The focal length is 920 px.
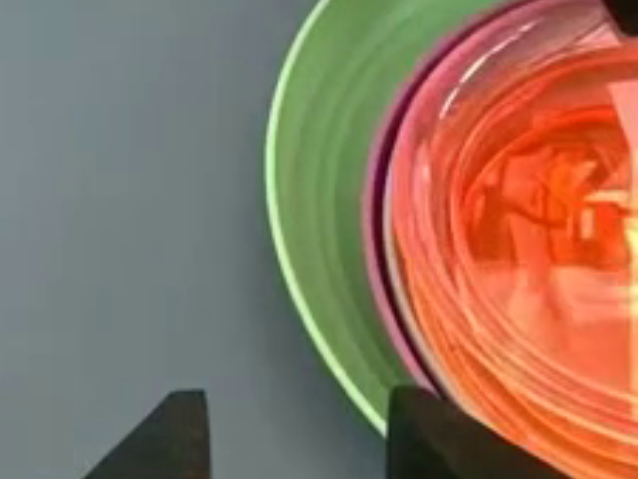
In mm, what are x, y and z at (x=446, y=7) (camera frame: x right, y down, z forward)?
(44, -82, 342)

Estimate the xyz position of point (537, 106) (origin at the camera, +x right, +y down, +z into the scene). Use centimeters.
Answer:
(7.1, -4.4, 32.1)

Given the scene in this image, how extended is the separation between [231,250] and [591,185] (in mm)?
121

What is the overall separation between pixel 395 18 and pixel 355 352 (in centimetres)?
12.7

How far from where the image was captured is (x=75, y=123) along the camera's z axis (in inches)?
13.36

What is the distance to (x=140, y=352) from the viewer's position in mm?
300

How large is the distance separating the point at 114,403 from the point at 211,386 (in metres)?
0.03

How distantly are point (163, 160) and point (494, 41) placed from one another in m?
0.12

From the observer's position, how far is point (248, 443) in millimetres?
289

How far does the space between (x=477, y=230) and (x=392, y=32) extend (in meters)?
0.08

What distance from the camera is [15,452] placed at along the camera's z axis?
11.03 inches

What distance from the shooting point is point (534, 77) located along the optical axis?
12.66 inches

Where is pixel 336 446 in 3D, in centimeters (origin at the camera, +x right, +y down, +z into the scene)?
(0.5, 6.5, 29.0)

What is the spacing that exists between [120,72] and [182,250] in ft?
0.27

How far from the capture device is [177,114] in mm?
344

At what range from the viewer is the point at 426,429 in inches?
3.67

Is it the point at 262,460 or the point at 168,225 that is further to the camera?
the point at 168,225

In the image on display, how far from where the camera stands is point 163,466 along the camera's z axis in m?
0.08

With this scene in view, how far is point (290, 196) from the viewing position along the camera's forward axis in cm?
28.9
